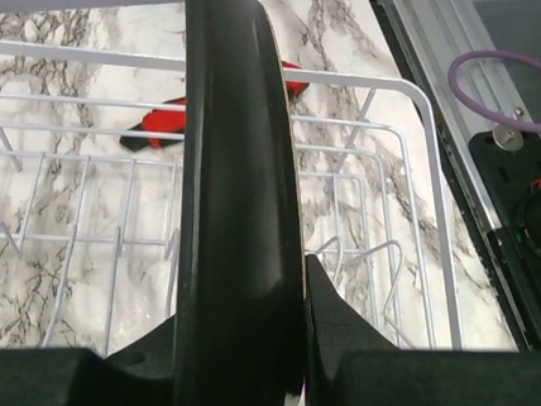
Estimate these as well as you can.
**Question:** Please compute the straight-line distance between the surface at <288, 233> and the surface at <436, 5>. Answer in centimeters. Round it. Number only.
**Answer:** 49

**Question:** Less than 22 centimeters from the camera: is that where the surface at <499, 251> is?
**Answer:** Nope.

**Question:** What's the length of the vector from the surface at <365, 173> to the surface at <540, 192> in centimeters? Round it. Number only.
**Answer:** 14

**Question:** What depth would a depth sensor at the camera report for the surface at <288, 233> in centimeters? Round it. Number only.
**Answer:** 10

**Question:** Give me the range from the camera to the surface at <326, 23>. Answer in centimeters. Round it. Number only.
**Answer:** 48

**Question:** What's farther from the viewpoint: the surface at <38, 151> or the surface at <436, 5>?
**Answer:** surface at <436, 5>

